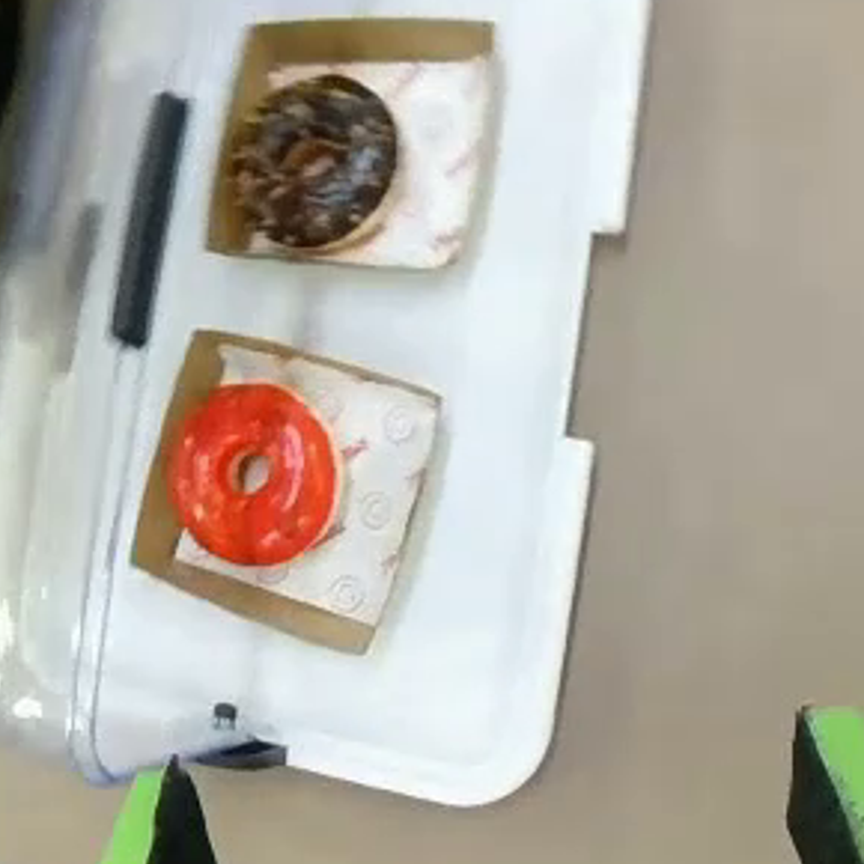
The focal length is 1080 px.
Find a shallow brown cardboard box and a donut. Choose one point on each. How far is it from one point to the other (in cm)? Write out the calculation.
Shallow brown cardboard box: at (156, 534), depth ≈ 54.8 cm
Donut: at (257, 478), depth ≈ 54.6 cm
Gap in the image plane ≈ 6.1 cm
Depth gap = 54.8 - 54.6 = 0.2 cm
Straight-line distance = sqrt(gap in the image plane^2 + depth gap^2) = sqrt(6.1^2 + 0.2^2) = 6.1 cm
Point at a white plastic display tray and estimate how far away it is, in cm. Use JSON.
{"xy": [442, 716], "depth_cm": 51.9}
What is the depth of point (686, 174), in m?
0.506
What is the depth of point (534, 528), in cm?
51.0
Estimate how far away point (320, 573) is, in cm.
54.4
